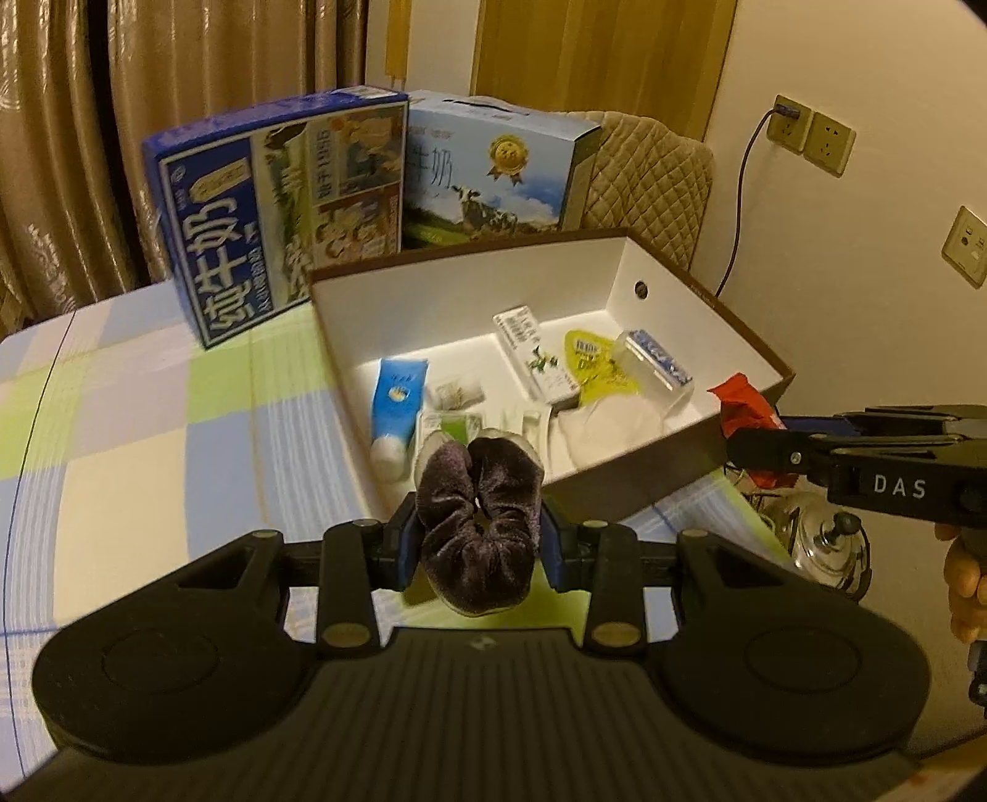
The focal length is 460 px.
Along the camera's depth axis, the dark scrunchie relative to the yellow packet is closer.
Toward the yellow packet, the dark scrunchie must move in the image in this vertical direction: up.
